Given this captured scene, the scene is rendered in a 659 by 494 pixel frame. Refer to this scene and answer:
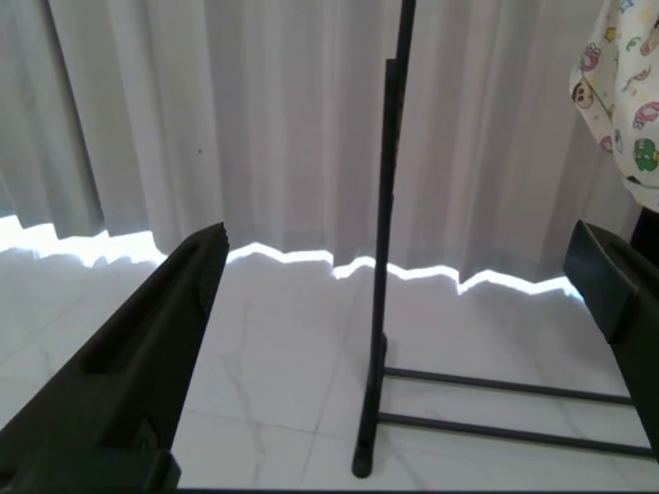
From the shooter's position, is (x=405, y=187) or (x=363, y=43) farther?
(x=405, y=187)

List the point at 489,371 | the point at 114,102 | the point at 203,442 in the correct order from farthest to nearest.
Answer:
the point at 114,102 → the point at 489,371 → the point at 203,442

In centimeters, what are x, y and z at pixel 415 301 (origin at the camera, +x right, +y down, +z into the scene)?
(26.8, 16.8, 136.6)

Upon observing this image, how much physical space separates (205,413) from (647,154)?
99.8cm

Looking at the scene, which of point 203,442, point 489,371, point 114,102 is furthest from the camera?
point 114,102

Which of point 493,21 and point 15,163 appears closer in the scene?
point 493,21

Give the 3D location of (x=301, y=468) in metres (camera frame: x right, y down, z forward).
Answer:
(-0.055, 0.451, 0.909)

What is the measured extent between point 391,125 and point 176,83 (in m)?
0.777

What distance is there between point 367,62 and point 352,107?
12.8 cm

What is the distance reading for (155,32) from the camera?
1.176 metres

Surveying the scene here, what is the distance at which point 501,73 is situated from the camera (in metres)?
1.149

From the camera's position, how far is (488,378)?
3.638ft

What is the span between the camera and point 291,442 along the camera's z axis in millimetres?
961

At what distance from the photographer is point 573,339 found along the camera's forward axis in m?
1.216

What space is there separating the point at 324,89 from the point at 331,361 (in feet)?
2.465

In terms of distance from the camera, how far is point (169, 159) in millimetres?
1337

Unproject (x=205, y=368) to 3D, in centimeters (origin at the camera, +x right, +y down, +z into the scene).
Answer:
(-30.4, 30.2, 113.0)

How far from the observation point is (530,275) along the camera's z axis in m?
1.401

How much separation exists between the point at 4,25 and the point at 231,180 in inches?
27.00

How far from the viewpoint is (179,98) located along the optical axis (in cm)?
126.1

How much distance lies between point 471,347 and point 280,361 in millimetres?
515

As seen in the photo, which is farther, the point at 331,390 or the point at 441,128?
the point at 441,128

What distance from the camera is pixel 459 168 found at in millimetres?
1301
